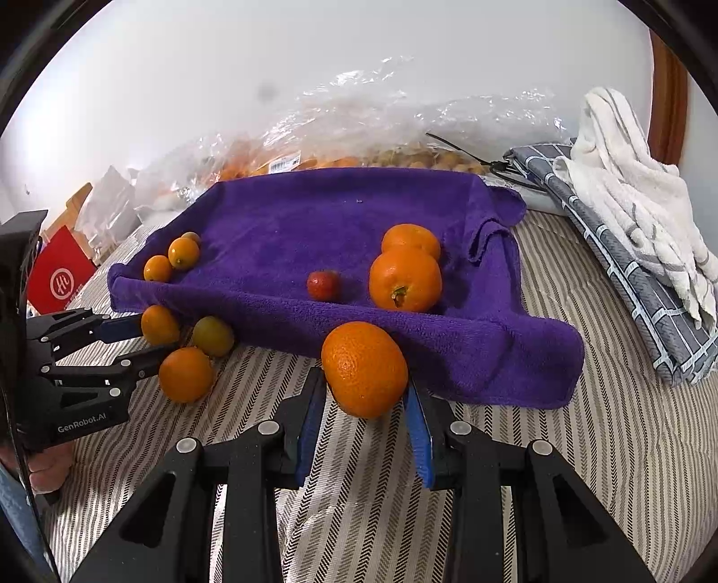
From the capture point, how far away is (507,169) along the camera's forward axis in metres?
0.30

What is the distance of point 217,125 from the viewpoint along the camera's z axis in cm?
39.2

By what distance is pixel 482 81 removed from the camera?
0.836 feet

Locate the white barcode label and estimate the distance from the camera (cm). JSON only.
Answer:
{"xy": [284, 164], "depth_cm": 35.2}

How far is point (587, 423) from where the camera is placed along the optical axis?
103mm

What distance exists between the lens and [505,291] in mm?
129

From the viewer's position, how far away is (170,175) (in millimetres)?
361

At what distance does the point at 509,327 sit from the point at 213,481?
12.8 cm

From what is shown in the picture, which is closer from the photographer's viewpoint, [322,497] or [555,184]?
[322,497]

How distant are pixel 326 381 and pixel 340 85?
0.40 m

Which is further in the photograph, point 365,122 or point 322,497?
point 365,122

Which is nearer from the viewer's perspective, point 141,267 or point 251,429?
point 251,429

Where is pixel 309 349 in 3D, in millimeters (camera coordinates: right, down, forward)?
(-30, 25, 152)

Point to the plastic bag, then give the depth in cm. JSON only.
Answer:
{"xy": [359, 125], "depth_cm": 31.9}

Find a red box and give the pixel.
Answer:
(58, 278)

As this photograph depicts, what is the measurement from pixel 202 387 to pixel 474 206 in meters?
0.23

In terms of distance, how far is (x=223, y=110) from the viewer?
0.37 m

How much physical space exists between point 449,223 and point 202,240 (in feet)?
0.86

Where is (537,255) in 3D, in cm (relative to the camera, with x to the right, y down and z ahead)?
(15.1, -4.3, 20.4)

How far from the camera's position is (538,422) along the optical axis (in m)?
0.11
